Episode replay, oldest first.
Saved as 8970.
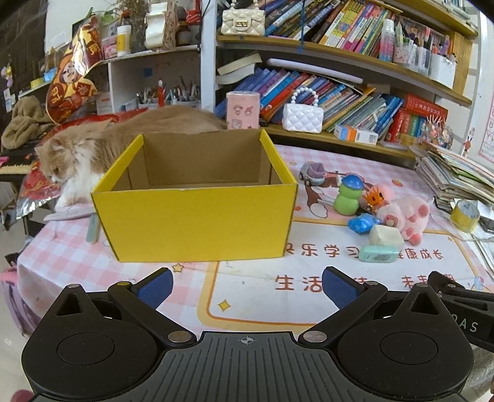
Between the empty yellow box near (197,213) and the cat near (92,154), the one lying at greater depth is the cat.
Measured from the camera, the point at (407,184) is 54.6 centimeters away.
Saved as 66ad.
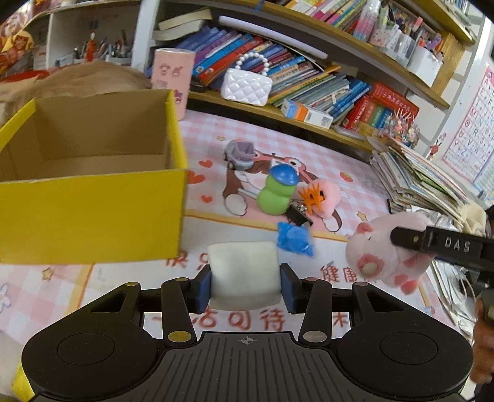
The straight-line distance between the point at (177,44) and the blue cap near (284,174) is 52.1 centimeters.
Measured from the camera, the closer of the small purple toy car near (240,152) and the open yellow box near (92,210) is the open yellow box.
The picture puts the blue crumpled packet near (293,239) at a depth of 28.7 centimeters.
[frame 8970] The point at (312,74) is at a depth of 61.7 centimeters.
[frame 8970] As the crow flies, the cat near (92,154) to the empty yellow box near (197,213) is 32.0 centimeters.
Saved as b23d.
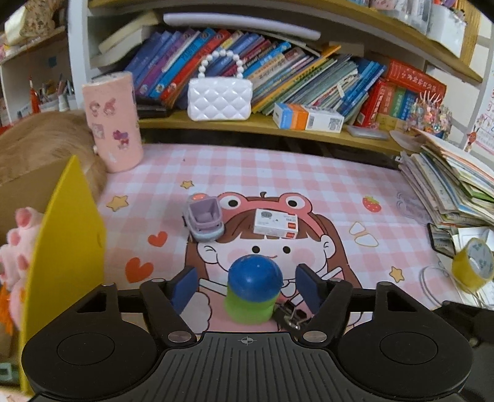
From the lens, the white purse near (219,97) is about 39.2 centimeters away.
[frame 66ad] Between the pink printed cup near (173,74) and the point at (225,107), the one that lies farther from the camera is the point at (225,107).
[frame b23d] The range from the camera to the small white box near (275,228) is 27.5 centimeters.
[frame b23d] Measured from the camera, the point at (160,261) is 24.0 centimeters away.
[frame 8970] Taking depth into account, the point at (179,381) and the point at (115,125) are 57.1 centimeters apart.
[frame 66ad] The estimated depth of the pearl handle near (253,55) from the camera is 49.0 centimeters.
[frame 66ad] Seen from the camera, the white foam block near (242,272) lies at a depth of 12.9 centimeters.
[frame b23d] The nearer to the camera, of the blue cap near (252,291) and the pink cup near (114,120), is the blue cap.
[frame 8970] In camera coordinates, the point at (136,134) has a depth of 45.9 centimeters.
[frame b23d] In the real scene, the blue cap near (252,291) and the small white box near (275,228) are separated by 12.7 centimeters, point to point.
